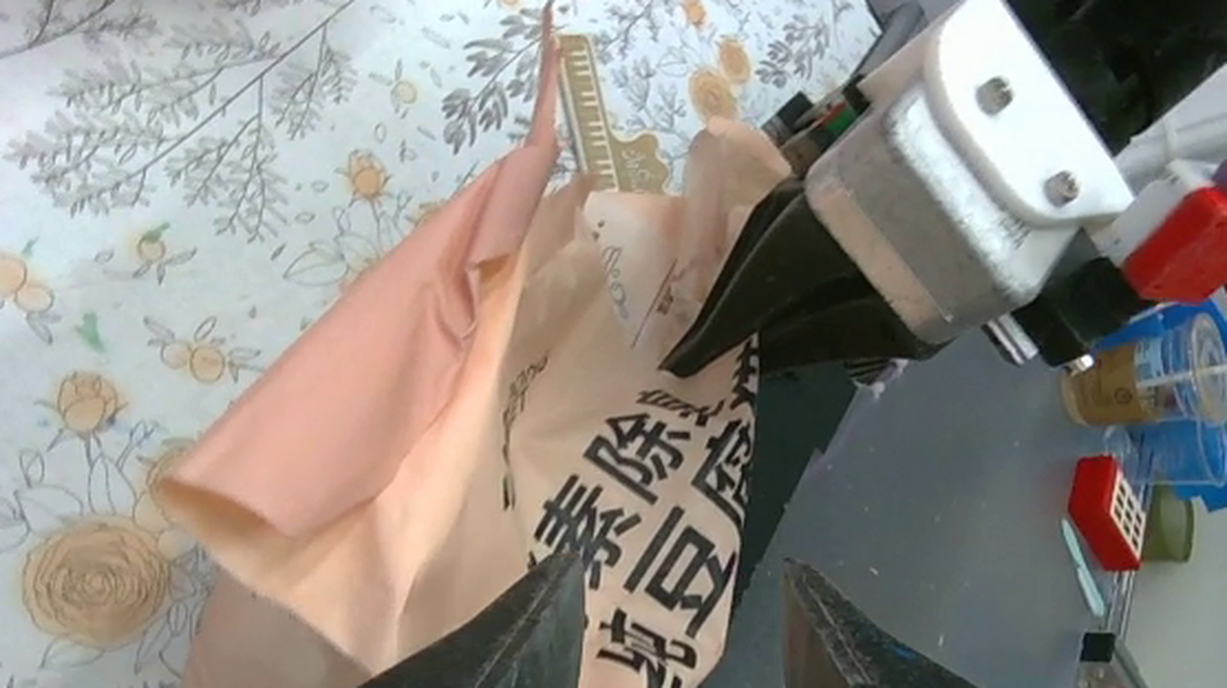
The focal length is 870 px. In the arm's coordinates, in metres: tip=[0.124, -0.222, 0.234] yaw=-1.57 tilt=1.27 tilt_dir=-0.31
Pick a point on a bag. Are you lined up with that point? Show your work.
Bag: pixel (477, 420)
Going straight down, the gripper lands at: (251, 636)
Offset right in the picture ~ -0.022 m, ignoring height (the point only appears right of the landing spot because of the viewpoint)
Offset up in the picture ~ 0.031 m
Picture right, in the arm's axes = (cos(yaw), sin(yaw)) = (cos(-1.57), sin(-1.57)) = (0.001, -1.000)
Picture up, in the arm's axes = (-sin(yaw), cos(yaw)) = (1.000, 0.001)
Move = offset right * picture right + offset up * picture up = -0.022 * (0.001, -1.000) + 0.031 * (1.000, 0.001) = (0.031, 0.022) m
Goal = tip + move = (0.124, -0.222) + (0.031, 0.022) = (0.155, -0.200) m
Distance to move = sqrt(0.031**2 + 0.022**2) = 0.038 m
Lined up (within 0.02 m)? 0.038 >= 0.02, so no
